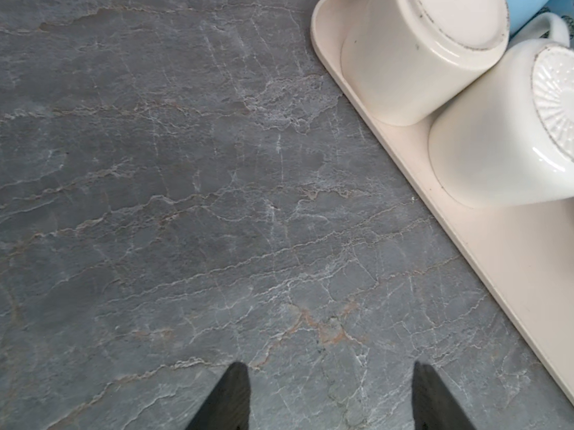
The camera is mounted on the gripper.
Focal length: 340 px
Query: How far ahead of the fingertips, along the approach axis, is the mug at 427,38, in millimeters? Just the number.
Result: 128
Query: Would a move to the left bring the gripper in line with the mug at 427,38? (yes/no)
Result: no
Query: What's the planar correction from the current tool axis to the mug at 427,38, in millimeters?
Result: 50 right / 70 up
